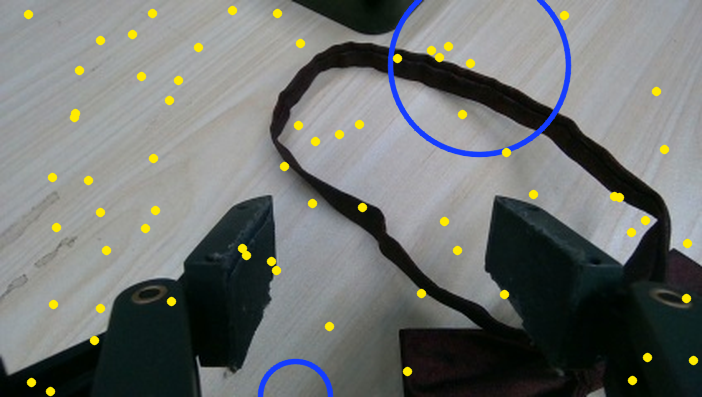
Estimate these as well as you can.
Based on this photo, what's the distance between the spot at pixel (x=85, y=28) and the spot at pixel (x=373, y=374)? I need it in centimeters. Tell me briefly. About 25.0 centimetres.
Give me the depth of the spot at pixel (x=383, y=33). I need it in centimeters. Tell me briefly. Depth: 19.8 centimetres.
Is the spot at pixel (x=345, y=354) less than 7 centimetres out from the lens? no
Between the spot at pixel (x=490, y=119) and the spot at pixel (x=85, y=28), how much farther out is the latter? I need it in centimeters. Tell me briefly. Close to 4.2 centimetres.
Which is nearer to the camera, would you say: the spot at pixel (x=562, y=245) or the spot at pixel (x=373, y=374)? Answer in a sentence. The spot at pixel (x=562, y=245) is closest.
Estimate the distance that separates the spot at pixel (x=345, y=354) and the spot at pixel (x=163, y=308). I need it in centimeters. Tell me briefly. About 8.4 centimetres apart.
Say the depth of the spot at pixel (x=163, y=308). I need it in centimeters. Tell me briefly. Looks like 6.3 centimetres.
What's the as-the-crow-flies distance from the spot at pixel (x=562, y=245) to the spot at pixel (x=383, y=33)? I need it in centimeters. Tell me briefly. Somewhere around 16.3 centimetres.
